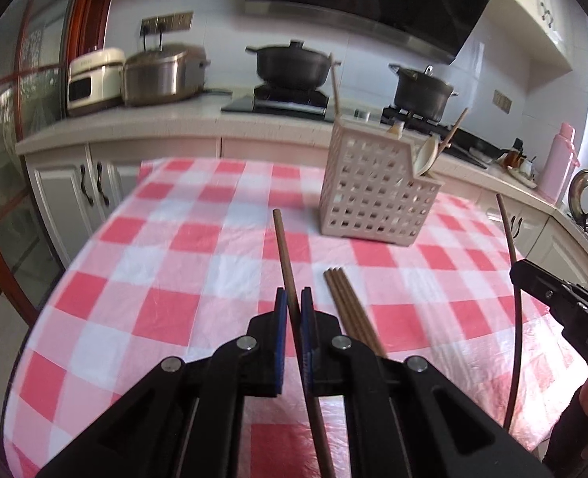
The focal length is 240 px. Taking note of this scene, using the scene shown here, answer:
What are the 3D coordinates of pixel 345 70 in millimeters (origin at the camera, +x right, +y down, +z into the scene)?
(222, -724, 854)

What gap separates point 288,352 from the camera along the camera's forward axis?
18.7 centimetres

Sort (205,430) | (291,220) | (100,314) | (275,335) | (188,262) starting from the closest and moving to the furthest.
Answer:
(205,430) → (275,335) → (100,314) → (188,262) → (291,220)

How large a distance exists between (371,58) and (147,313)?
3.799ft

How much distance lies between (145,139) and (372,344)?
0.574m

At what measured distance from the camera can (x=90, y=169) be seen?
1.553 feet

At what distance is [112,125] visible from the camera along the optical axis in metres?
0.405

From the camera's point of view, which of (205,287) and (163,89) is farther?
(163,89)

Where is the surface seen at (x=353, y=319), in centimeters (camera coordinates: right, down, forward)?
(5.6, 7.6, 21.8)

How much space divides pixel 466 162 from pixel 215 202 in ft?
2.194

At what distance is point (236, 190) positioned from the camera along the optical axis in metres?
0.396

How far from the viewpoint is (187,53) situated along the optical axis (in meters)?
0.535

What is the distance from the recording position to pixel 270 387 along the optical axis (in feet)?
0.197

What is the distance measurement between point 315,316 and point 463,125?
4.672 ft

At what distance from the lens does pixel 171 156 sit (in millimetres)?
484

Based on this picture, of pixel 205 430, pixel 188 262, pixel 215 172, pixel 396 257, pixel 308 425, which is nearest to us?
pixel 205 430

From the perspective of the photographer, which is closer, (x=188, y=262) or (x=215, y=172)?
(x=188, y=262)

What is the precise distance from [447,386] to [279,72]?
73.6cm

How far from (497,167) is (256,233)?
110.3cm

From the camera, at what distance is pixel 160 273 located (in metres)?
0.231

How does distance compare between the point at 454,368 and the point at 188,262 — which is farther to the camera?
the point at 188,262

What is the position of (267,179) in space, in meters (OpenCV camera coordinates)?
(-0.050, -0.112, 0.447)

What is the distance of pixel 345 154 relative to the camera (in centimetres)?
25.6
